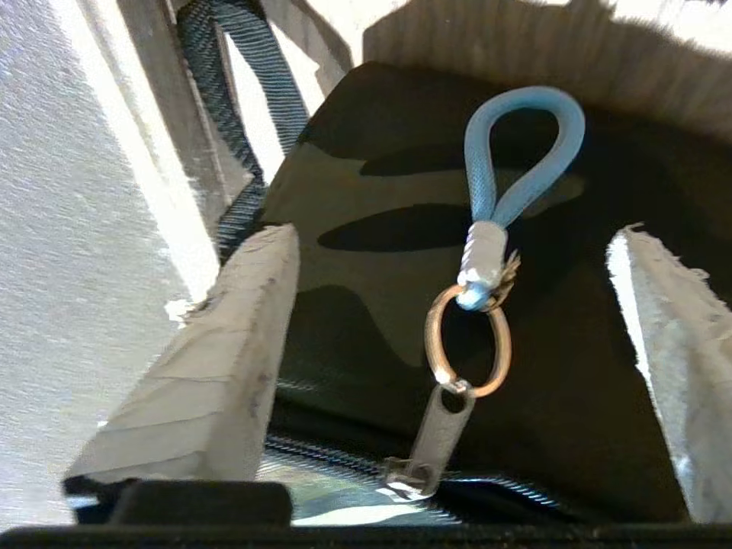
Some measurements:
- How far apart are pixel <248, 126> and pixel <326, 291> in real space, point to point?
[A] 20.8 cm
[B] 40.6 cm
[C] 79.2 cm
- [A] 20.8 cm
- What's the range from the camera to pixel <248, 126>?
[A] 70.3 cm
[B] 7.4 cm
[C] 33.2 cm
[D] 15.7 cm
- [C] 33.2 cm
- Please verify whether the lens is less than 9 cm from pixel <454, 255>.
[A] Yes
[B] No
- [B] No
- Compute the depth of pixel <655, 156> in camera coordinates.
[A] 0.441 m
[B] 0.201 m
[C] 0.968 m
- [B] 0.201 m
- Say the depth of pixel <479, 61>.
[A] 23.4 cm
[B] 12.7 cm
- [A] 23.4 cm
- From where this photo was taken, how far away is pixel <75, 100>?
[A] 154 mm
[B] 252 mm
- [B] 252 mm
